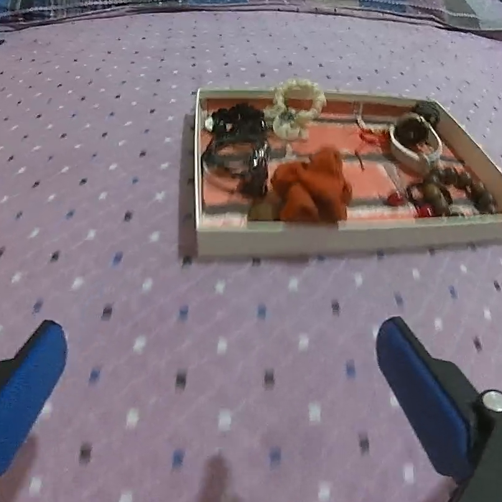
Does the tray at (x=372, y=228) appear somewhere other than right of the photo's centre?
No.

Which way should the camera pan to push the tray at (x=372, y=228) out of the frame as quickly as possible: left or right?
Left.

